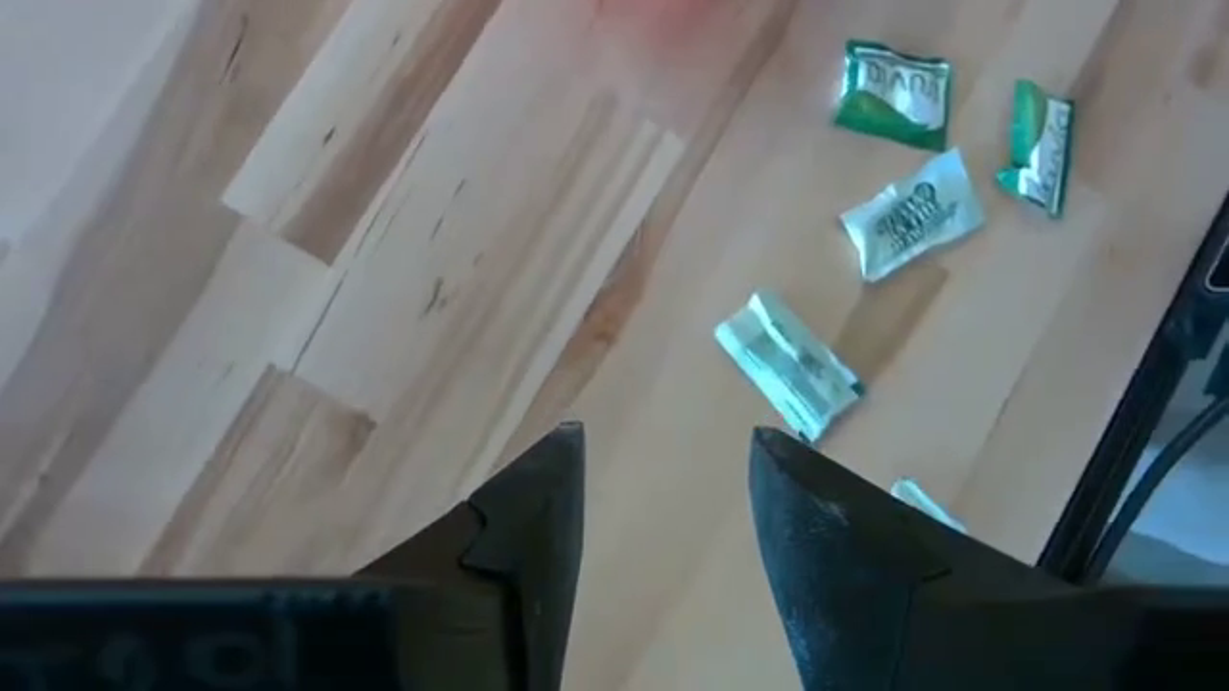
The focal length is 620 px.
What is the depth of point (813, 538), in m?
0.080
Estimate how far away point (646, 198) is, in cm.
24.2
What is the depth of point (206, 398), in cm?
21.7
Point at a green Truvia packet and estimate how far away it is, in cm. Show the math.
Location: (893, 104)
Opposite edges: (886, 137), (906, 57)
Size in pixels = √((906 - 886)² + (137 - 57)²) = 82 px
Actual size ≈ 3.5 cm
Depth = focal length × actual size / size in pixels = 620 × 3.5 / 82 = 26.5 cm
